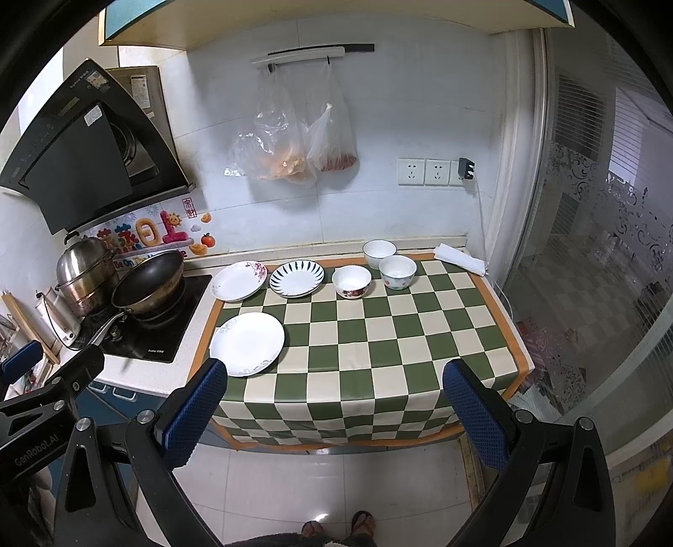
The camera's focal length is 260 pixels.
Query: What gripper opening do I need for the flowered bowl near (398, 270) (centimetres)?
Result: About 10.6 cm
Query: Checking: how far is the black induction hob from my camera right now (centimetres)?
Result: About 68.2 cm
Query: How much is the distance from the white cloth near (445, 253) to the black induction hob near (129, 341) (centimetres)?
Result: About 115.6 cm
